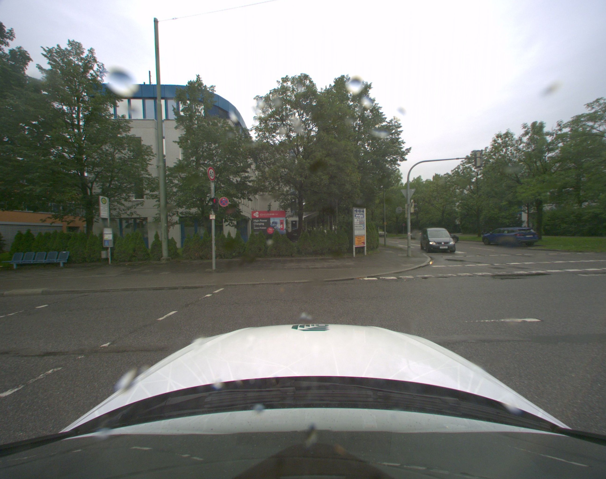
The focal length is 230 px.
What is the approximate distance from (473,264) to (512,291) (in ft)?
17.1

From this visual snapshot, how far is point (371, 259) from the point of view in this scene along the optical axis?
1199cm

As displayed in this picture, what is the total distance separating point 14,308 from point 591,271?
17.3 meters

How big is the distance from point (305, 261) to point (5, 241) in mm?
26789

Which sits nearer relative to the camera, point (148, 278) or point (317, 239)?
point (148, 278)

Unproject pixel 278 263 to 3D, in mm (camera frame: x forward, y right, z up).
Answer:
(11338, -1462, -1248)

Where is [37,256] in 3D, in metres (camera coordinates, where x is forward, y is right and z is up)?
(11.81, -14.05, -0.93)

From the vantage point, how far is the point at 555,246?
17.0 metres

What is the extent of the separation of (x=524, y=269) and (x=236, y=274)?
11.1 m

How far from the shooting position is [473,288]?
19.9 feet

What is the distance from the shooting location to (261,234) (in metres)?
12.7

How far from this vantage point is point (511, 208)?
36932 mm

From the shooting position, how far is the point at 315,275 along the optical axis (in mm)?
8559

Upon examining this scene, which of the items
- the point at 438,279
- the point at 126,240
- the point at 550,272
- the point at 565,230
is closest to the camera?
the point at 438,279

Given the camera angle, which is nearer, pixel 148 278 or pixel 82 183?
pixel 148 278

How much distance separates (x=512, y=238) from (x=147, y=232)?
32.1m

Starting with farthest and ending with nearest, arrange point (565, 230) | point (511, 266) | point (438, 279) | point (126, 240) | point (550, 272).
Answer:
point (565, 230), point (126, 240), point (511, 266), point (550, 272), point (438, 279)

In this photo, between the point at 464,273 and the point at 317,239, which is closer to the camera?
the point at 464,273

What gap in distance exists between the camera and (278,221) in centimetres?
1375

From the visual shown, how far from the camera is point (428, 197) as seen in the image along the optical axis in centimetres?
3646

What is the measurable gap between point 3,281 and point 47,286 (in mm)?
3135

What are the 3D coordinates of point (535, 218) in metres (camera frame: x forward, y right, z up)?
(22.04, 22.24, 1.92)

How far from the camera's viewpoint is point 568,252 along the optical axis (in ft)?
46.1
